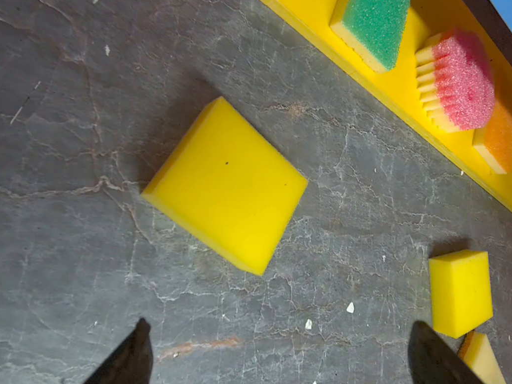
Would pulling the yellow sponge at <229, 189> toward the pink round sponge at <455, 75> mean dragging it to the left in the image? no
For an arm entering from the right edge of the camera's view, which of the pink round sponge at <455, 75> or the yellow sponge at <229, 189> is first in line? the pink round sponge
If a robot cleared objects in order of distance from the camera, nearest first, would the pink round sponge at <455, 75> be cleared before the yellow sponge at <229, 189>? no
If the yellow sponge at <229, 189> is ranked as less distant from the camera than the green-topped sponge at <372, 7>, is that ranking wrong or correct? correct
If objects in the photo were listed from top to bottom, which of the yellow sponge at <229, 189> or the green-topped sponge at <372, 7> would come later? the yellow sponge
